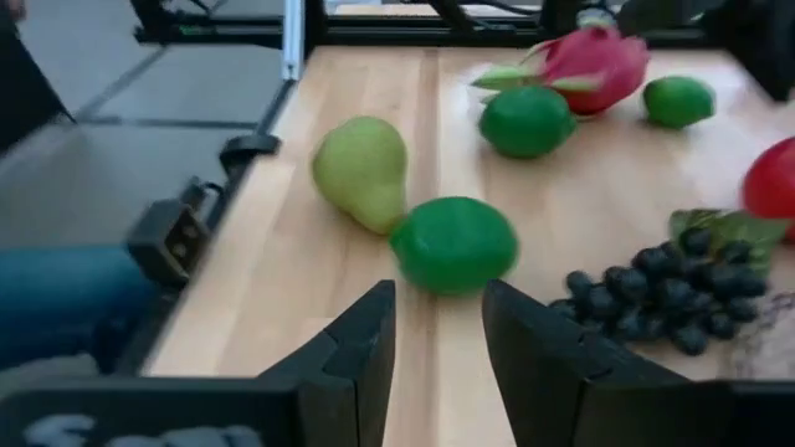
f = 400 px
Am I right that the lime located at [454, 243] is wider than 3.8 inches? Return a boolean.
false

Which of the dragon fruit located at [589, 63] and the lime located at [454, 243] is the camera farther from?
the dragon fruit

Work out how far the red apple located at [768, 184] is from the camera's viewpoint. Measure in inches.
11.7 inches

